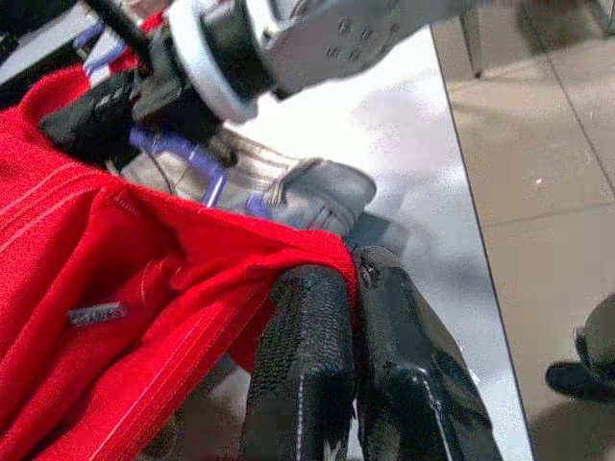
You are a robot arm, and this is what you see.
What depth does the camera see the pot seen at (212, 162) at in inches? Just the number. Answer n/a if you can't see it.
n/a
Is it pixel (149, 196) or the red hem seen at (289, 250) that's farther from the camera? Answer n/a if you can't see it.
pixel (149, 196)
